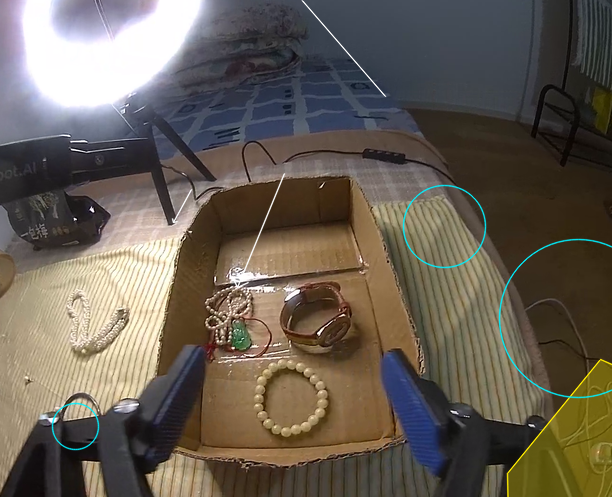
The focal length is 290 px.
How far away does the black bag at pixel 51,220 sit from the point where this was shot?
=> about 35.4 cm
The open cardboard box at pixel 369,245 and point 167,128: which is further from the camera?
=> point 167,128
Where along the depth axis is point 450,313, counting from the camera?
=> about 24.5 cm
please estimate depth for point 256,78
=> about 96.8 cm
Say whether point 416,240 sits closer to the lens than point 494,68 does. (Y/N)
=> Y
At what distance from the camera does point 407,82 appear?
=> about 140.3 cm
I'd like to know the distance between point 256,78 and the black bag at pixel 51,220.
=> about 88.9 cm
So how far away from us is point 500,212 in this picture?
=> about 85.0 cm
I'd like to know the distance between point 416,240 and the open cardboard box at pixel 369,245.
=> about 7.5 cm
